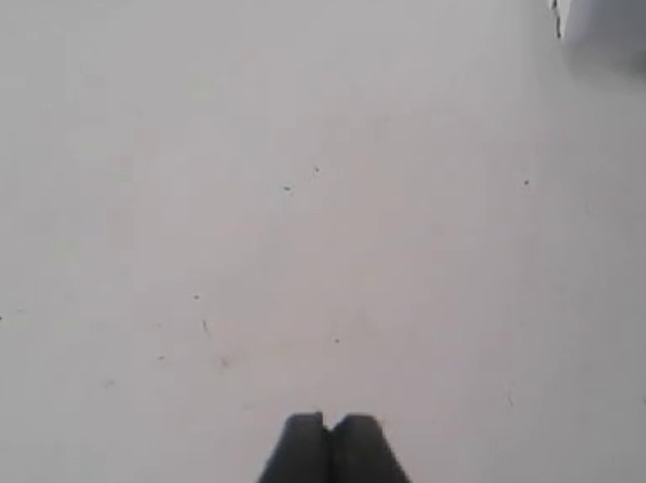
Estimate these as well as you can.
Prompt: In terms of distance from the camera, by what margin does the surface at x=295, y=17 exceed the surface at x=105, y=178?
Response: about 7.9 cm

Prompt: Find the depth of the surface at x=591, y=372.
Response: about 27.0 cm

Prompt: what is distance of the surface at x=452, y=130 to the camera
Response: about 35.4 cm

